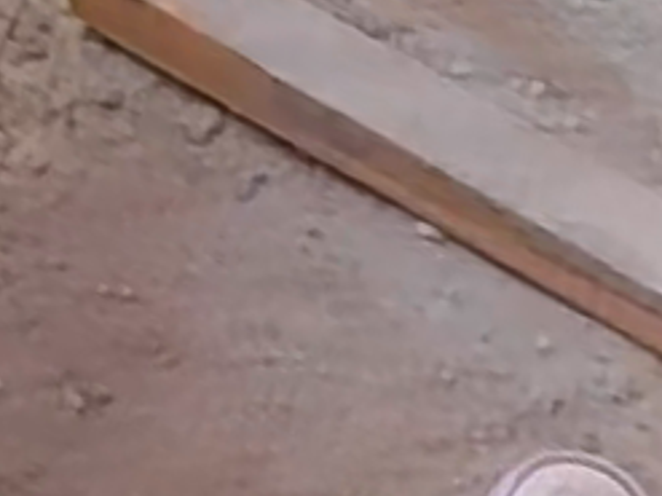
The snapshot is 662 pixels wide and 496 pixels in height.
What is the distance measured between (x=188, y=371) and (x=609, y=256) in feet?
0.649

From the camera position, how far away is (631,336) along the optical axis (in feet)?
2.599

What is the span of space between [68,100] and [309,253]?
155 millimetres

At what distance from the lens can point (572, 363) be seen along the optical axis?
2.616ft

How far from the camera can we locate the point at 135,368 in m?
0.805

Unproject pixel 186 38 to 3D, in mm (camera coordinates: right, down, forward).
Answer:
(-70, -102, 865)

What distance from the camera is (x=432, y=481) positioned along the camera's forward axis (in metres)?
0.761

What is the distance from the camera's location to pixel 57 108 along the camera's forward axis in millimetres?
892

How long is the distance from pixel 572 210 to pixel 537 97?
0.335 ft

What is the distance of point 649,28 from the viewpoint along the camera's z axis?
911 mm

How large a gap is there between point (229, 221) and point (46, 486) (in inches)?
6.15

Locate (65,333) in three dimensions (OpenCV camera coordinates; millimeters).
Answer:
(-119, 39, 807)

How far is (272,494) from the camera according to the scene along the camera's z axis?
0.768 m

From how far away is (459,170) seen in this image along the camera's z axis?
0.811m

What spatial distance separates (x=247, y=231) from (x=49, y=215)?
3.67 inches

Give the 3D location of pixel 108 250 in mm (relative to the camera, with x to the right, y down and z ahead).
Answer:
(-103, 1, 831)

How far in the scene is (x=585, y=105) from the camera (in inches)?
34.50

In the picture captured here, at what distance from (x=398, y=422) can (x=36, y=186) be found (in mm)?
212
